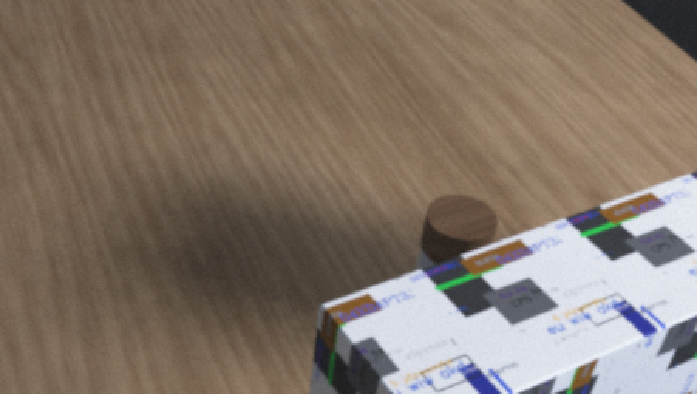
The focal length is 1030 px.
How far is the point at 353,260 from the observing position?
75.8 centimetres

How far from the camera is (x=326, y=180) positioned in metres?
0.830

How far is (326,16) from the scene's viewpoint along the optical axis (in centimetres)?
103.7

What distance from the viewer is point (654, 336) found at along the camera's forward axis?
1.103ft

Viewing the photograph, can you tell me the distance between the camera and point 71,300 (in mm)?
697

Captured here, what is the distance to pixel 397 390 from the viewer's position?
0.304 m
